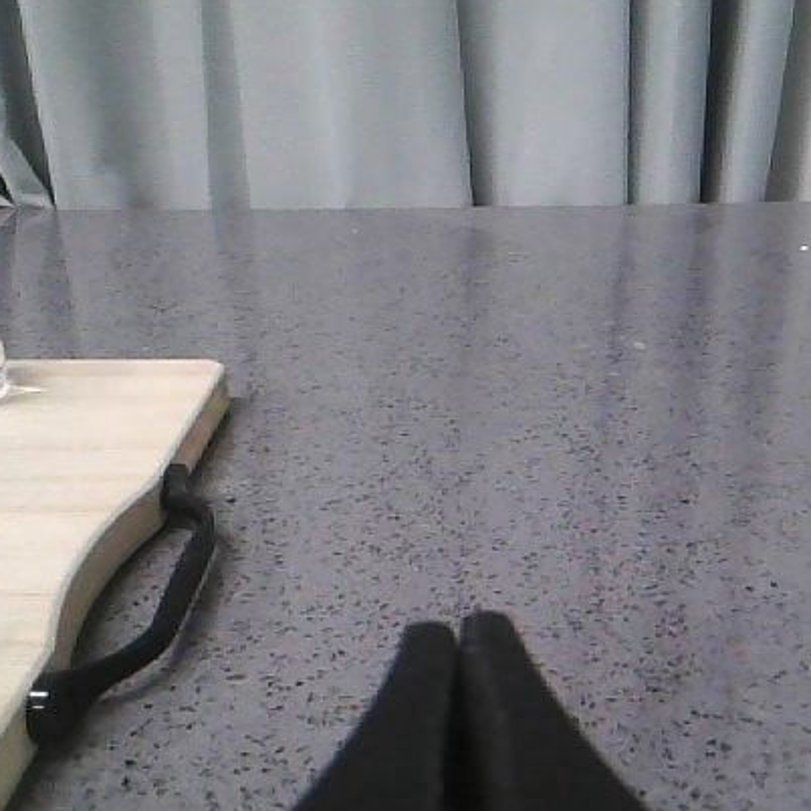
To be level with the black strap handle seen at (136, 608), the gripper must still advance 138mm.
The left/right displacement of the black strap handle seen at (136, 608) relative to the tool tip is 89mm to the left.
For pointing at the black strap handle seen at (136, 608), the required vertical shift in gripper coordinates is down.
